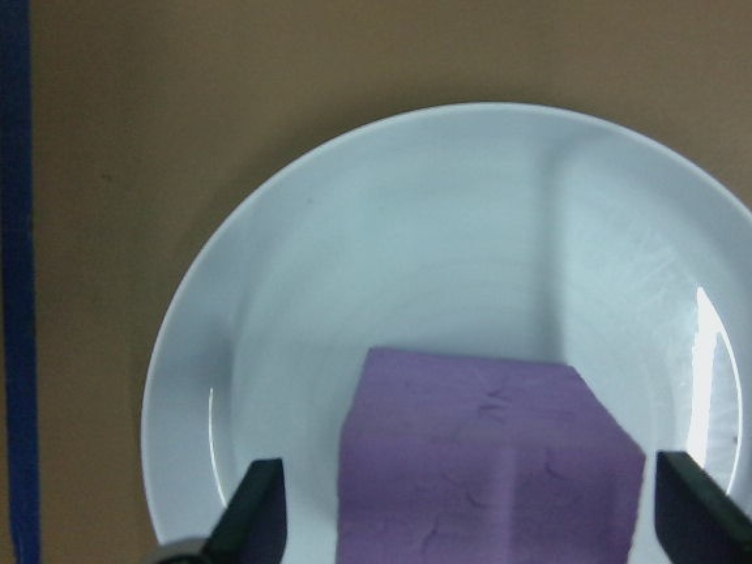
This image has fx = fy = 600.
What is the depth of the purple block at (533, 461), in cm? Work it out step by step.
Real span ≈ 6.2 cm
Edges: (340, 455), (644, 465)
Span in pixels = √((644 - 340)² + (465 - 455)²) = 304 px
Distance = focal length · real span / span in pixels = 600 · 6.2 / 304 = 12.2 cm
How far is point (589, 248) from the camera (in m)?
0.172
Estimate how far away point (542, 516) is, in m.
0.123
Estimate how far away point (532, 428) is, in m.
0.132
